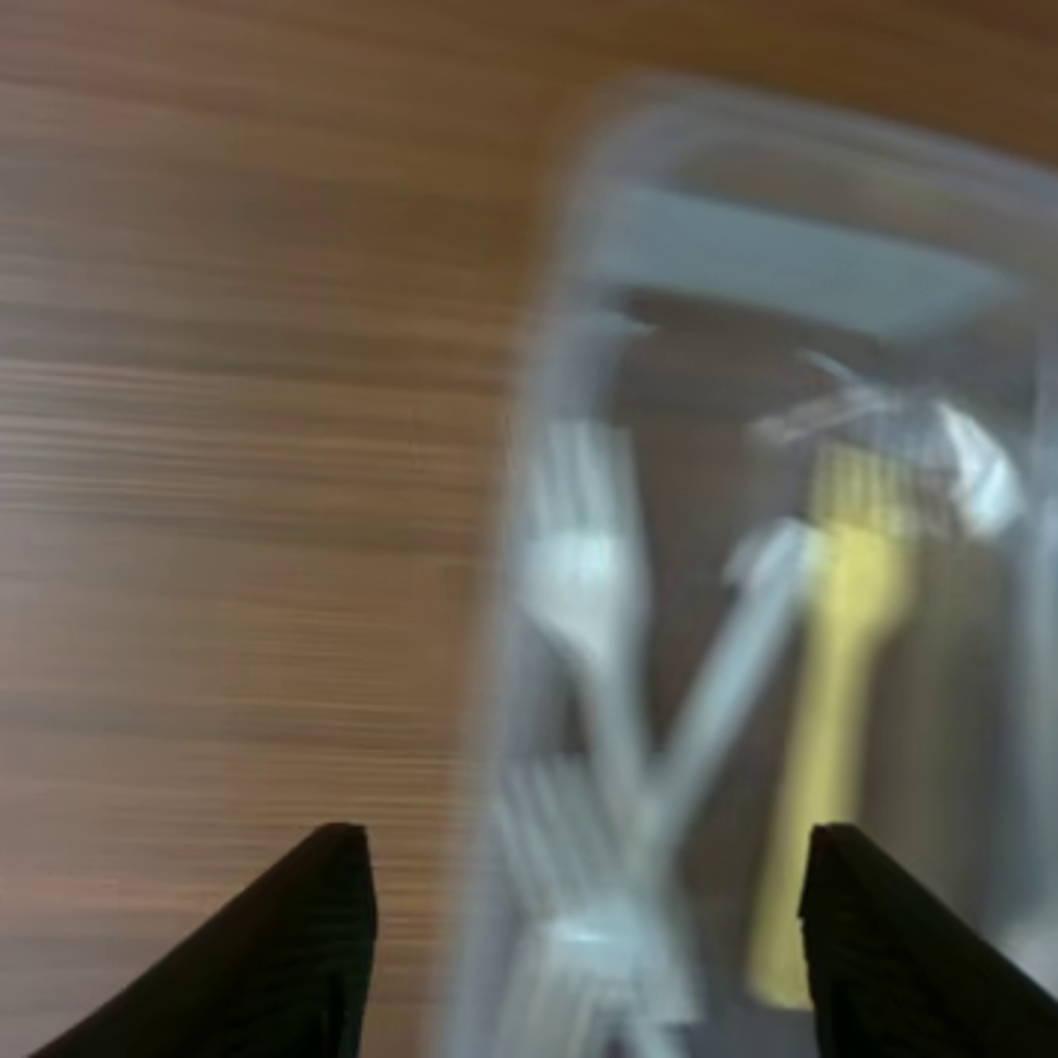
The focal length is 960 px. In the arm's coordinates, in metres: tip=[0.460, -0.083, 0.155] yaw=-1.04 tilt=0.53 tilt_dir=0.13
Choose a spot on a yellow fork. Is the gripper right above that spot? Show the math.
Yellow fork: at (862, 601)
Spot straight below the gripper: (456, 673)
Gap right in the picture ≈ 0.119 m
Gap up in the picture ≈ 0.019 m
Picture right, in the arm's axes = (cos(yaw), sin(yaw)) = (cos(-1.04), sin(-1.04)) = (0.506, -0.862)
Picture up, in the arm's axes = (-sin(yaw), cos(yaw)) = (0.862, 0.506)
Move = gap right · picture right + gap up · picture up = 0.119 · (0.506, -0.862) + 0.019 · (0.862, 0.506) = (0.077, -0.093) m
New position = tip + move = (0.460, -0.083) + (0.077, -0.093) = (0.537, -0.176) m
Length of the move = √(0.077² + (-0.093)²) = 0.121 m
Lined up (within 0.02 m)? 0.121 ≥ 0.02, so no
